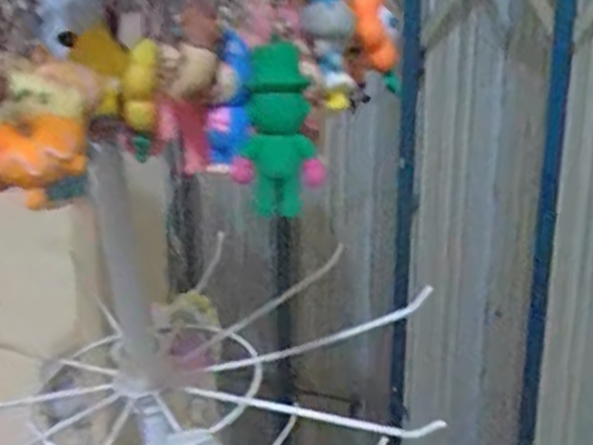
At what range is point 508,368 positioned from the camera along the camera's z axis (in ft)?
2.967

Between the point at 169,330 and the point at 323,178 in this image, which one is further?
the point at 323,178

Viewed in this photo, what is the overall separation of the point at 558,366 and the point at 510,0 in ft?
1.422

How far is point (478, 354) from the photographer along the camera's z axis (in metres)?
0.893

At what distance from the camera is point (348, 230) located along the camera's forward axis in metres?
0.919

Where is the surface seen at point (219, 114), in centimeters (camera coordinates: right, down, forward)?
(-2.9, -4.1, 26.4)

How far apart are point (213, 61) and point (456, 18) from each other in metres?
0.578

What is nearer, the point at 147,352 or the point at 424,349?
the point at 147,352

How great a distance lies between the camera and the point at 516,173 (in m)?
0.855

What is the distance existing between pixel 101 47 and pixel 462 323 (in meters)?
0.677

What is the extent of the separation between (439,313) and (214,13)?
0.667 m

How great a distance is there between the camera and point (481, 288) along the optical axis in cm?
87.0

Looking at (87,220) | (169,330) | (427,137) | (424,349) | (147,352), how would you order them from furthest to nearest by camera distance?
1. (424,349)
2. (427,137)
3. (87,220)
4. (169,330)
5. (147,352)

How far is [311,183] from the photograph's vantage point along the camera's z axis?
33.68 inches

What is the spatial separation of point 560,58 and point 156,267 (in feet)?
1.909

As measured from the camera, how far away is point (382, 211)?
92.5 cm

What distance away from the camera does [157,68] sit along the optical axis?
281 millimetres

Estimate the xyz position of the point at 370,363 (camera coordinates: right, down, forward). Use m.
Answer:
(0.101, 0.192, 0.944)

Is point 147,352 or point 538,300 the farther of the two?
point 538,300

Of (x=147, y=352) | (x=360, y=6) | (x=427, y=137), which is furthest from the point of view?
(x=427, y=137)

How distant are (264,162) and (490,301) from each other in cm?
68.5

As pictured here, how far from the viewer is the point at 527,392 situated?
766 mm

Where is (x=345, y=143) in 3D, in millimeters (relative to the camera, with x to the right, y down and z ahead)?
(62, -99, 877)
